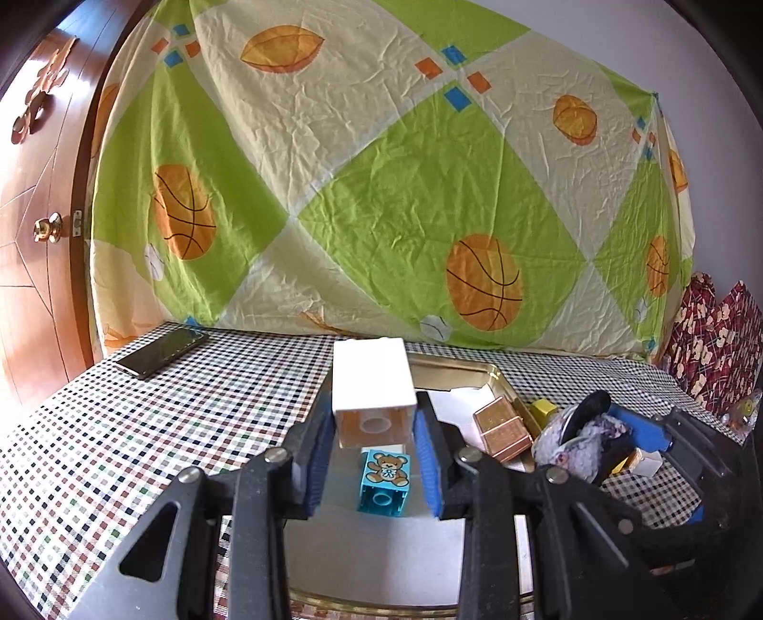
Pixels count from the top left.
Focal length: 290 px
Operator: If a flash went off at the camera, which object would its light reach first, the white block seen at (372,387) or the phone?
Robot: The white block
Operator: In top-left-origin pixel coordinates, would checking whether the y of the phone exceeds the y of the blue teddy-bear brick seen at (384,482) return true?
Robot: No
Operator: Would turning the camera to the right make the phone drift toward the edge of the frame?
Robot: Yes
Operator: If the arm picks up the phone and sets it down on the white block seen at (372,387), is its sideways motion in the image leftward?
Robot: No
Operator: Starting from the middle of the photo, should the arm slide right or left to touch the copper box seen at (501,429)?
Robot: Right
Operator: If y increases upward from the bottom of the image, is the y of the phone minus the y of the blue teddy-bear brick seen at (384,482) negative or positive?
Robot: Positive
